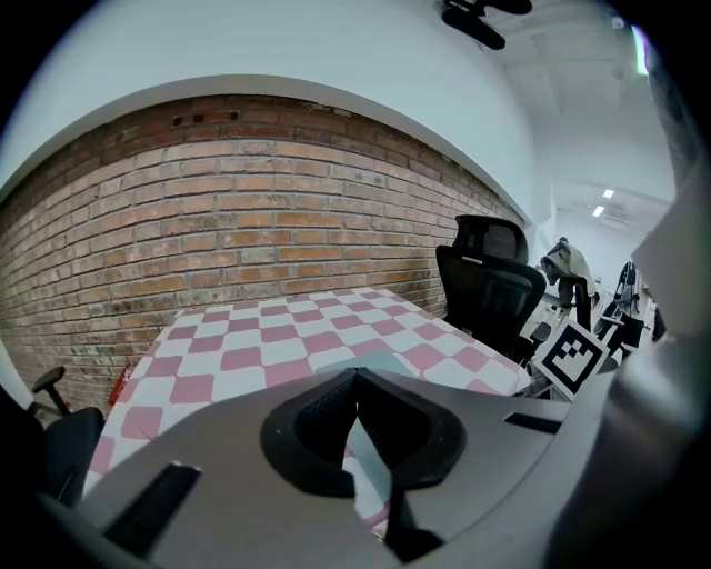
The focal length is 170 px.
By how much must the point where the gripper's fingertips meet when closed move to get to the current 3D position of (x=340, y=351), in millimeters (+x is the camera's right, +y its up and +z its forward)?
(-38, -84, 229)

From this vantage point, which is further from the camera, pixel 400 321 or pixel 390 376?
pixel 400 321

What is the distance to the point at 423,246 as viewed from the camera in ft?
2.709

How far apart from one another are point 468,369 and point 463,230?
1.791 feet

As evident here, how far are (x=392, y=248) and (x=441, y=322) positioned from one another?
15.80 inches

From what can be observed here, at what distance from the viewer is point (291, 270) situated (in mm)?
565

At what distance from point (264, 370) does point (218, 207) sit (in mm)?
482

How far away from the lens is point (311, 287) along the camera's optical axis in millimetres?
618

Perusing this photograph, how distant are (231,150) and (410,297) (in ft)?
3.224

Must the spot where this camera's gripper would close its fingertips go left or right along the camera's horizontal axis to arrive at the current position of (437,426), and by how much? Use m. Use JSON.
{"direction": "right", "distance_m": 0.020}

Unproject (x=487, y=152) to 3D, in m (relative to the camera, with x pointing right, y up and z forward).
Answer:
(0.794, 0.804, 0.689)

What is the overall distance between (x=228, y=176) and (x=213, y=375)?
1.738ft

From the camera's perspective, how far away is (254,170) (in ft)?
1.345

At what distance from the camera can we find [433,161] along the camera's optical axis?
2.270ft

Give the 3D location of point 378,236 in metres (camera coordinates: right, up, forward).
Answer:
(0.098, 0.211, 0.682)

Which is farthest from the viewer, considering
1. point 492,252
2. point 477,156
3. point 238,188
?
point 477,156

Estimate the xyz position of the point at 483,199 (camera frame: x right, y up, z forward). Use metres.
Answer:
(0.963, 0.651, 0.991)

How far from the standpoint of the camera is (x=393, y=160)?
602 mm

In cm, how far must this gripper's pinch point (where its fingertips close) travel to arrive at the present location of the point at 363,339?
28.3

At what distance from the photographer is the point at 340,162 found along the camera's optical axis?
0.517 m

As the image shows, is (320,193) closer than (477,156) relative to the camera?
Yes

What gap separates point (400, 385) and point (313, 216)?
570 mm

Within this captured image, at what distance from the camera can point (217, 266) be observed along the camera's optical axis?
0.445 meters

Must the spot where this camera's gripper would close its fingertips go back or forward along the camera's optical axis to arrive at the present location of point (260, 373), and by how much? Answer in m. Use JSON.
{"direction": "forward", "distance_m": 0.150}

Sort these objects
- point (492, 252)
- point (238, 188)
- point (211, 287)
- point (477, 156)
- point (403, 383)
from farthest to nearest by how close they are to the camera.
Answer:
point (477, 156)
point (492, 252)
point (211, 287)
point (238, 188)
point (403, 383)

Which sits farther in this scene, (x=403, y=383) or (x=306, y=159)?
(x=306, y=159)

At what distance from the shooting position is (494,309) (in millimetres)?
552
